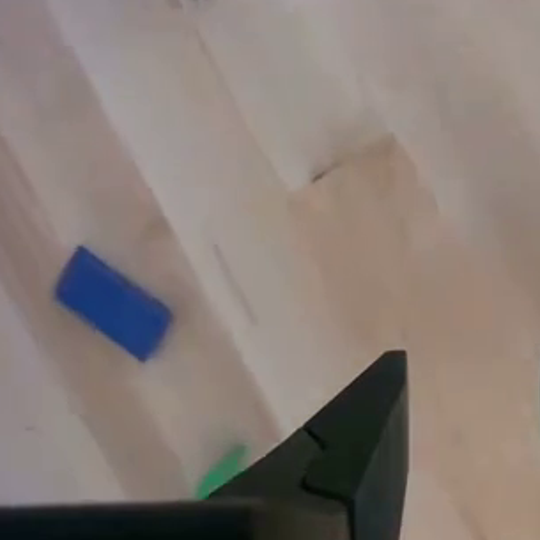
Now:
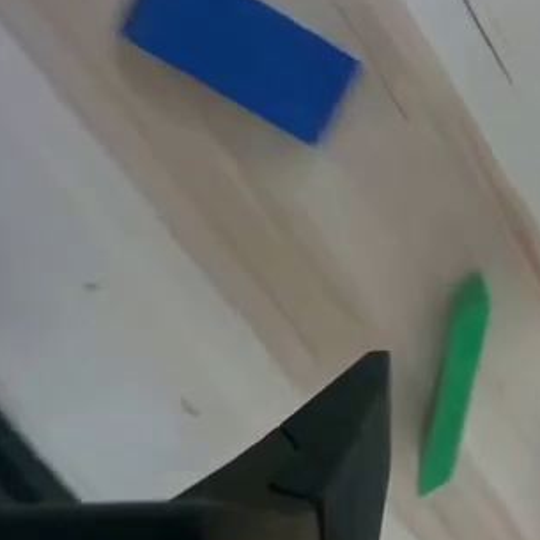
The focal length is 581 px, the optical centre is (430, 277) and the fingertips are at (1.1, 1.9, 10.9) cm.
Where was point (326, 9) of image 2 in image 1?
[160, 283]
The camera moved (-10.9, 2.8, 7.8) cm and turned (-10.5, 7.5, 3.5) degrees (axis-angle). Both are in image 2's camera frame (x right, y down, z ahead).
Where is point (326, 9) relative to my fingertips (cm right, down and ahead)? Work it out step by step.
Match in image 1: (160, 283)
Lens distortion: small
With the camera's turn undone = (160, 283) rotated by (10.5, -7.5, -3.5) degrees = (54, 192)
Disparity in x = 54 - 326 = -272 px
Pixels from centre = 54 - 430 = -376 px
Depth = (focal length * move right - pixels from centre * move ahead) / disparity = (581 * (-10.9) - (-376) * 7.8) / (-272) = (-6332.9 - (-2932.8)) / (-272) = -3400.1 / (-272) = 12.5 cm
Right of the camera = (x - centre x) * depth / focal length = (326 - 430) * 12.5 / 581 = -2.2 cm
Down from the camera = (y - centre y) * depth / focal length = (9 - 277) * 12.5 / 581 = -5.8 cm
Offset = (right, down, depth) - fingertips = (-2.2, -5.8, 12.5) - (1.1, 1.9, 10.9) = (-3.3, -7.7, 1.6) cm
Would the fingertips close on that exact spot? no
